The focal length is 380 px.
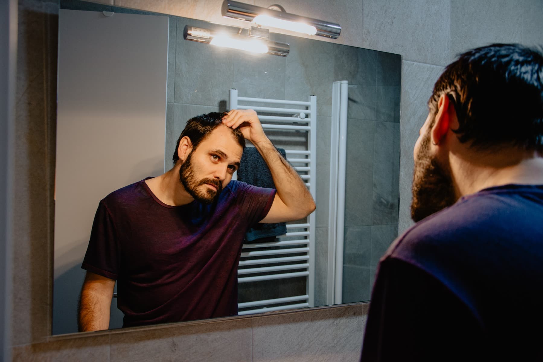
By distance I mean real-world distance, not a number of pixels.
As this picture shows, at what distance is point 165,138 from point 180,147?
0.05 m

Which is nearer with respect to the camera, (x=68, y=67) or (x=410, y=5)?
(x=68, y=67)

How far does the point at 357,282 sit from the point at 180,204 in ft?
2.32

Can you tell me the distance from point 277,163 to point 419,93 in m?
0.70

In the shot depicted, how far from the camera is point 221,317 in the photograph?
1160 mm

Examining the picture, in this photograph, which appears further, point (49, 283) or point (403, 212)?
point (403, 212)

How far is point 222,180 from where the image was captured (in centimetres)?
115

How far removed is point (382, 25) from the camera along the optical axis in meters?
1.45

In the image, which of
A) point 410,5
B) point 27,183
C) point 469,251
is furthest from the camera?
point 410,5

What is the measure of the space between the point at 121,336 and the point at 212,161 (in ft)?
1.82

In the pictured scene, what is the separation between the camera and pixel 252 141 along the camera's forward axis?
1.19 m

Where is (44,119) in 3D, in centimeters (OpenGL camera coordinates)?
(-60, 16, -100)

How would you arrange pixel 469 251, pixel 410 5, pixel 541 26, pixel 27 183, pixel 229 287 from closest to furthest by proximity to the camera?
pixel 469 251, pixel 27 183, pixel 229 287, pixel 410 5, pixel 541 26

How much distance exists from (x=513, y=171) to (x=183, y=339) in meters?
0.96

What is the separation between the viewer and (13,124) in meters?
0.97

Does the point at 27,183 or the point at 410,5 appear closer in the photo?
the point at 27,183

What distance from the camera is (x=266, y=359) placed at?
4.06ft

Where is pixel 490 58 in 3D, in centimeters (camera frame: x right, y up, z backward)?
(41, 23, -72)

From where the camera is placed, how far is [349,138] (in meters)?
1.36

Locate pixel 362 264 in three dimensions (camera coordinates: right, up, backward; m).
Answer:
(0.33, -0.31, -1.40)

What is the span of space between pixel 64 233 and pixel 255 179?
0.55 metres

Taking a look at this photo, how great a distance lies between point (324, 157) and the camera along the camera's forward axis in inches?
51.6

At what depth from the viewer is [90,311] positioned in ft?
3.37
